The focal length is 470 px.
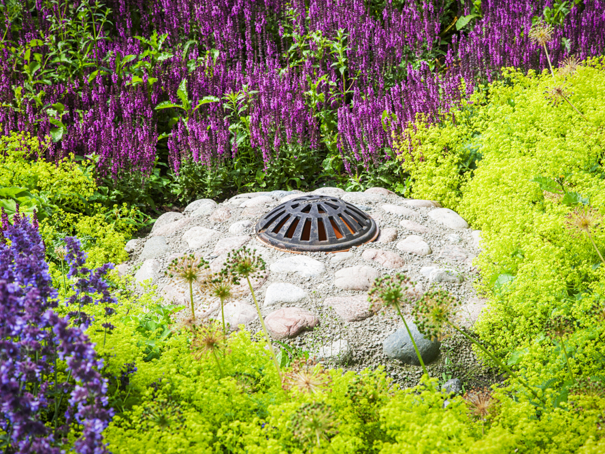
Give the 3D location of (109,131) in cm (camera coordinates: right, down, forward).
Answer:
(-201, -99, 498)

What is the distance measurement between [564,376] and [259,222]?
8.66 feet

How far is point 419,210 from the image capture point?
4424mm

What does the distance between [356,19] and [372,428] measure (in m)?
5.94

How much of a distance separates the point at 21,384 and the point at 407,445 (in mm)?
1183

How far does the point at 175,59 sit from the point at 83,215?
262cm

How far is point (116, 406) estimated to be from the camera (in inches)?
77.0

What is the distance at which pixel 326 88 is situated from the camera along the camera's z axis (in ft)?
19.1

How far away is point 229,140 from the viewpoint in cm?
541

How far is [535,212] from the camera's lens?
9.76ft

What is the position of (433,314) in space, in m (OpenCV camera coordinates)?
(0.52, 0.35, 1.84)

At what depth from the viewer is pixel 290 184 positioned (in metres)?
5.64

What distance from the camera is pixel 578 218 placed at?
2371 mm

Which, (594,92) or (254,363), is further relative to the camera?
(594,92)

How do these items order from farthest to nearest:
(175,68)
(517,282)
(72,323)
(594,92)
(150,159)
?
(175,68) > (150,159) > (594,92) > (517,282) > (72,323)

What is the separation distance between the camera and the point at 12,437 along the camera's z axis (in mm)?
1280

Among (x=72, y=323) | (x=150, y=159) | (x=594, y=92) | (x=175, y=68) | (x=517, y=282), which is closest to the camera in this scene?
(x=72, y=323)

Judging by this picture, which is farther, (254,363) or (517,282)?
(517,282)

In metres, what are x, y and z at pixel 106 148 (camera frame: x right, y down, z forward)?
(-1.96, -0.78, 4.77)

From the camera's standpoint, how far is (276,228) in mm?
3981

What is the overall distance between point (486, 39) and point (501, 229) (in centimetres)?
342

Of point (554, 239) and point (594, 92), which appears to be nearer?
point (554, 239)

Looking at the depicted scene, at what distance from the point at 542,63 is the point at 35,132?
5.70 meters
